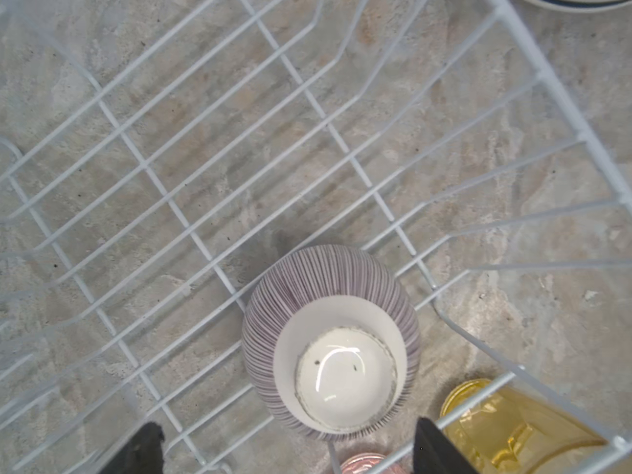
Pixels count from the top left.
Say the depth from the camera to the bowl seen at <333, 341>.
15.8 cm
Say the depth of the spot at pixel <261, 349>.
18.0 cm
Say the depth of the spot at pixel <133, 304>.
23.0 cm
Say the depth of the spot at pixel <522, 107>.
24.9 cm
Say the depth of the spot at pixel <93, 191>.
22.7 cm
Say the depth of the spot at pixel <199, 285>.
23.3 cm
